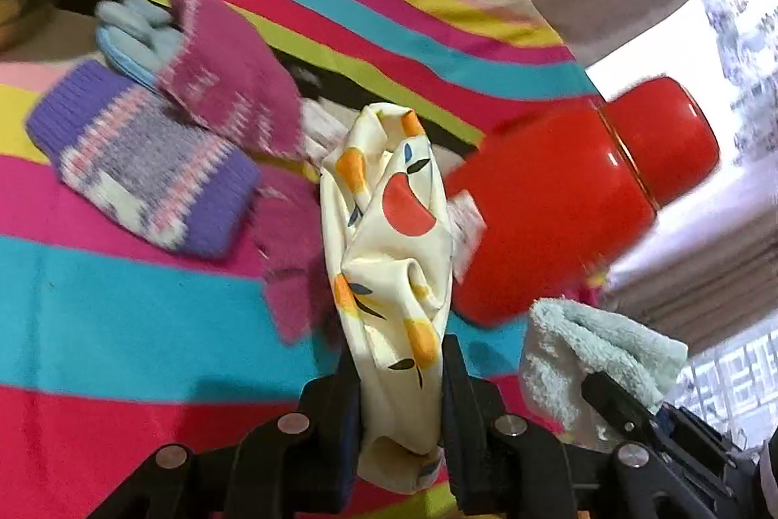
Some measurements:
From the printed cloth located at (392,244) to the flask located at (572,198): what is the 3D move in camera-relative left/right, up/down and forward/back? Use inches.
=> 4.3 in right, 1.0 in up, 4.8 in forward
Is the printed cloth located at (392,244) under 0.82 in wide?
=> No
